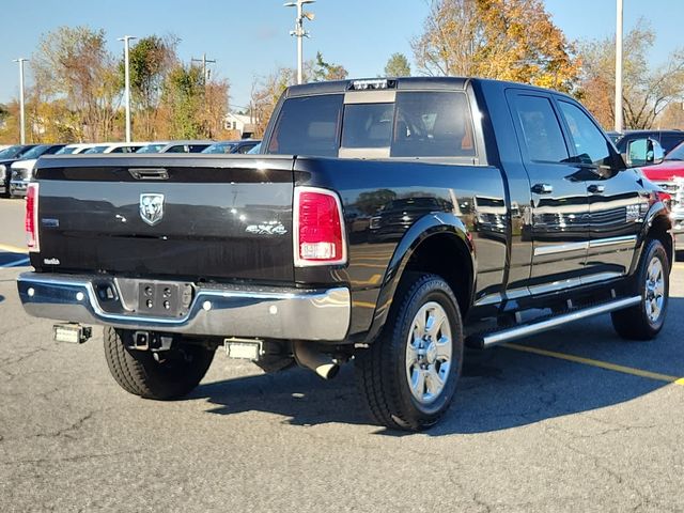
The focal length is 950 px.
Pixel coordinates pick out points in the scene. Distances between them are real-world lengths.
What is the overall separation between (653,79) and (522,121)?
176ft

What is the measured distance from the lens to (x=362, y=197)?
4551 mm

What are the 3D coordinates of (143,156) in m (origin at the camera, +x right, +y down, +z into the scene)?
(-0.99, -0.50, 4.75)

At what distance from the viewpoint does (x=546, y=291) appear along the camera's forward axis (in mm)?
6363

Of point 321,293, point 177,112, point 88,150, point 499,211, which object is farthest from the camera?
point 177,112

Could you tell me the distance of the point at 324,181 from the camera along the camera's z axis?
4344mm

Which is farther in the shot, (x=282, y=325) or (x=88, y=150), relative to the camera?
(x=88, y=150)

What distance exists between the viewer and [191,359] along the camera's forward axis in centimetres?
577

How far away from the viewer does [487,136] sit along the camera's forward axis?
5.95 metres

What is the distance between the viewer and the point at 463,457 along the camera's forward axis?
4.61 m

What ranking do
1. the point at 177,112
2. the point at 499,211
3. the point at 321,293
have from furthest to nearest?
1. the point at 177,112
2. the point at 499,211
3. the point at 321,293

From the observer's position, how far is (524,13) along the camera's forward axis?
1401 inches

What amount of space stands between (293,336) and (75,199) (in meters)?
1.41

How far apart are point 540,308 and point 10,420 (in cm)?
343

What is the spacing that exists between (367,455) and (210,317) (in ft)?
3.37

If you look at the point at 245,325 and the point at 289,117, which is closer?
the point at 245,325

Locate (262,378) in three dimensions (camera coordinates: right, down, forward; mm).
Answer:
(-534, 821, 6383)

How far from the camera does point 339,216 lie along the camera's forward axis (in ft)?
14.4

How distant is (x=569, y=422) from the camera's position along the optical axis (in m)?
5.26

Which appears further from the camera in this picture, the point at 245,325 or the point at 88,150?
the point at 88,150

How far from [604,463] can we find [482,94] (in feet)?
8.44

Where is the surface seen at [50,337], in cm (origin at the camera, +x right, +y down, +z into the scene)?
(-237, 66, 776)

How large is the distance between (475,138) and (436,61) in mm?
30934
